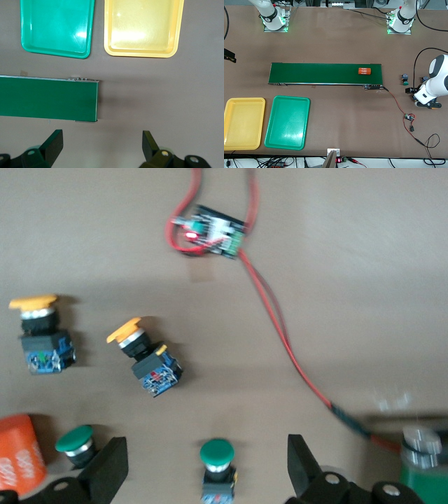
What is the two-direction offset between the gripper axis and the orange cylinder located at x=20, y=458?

Left: 22.1 cm / down: 8.3 cm.

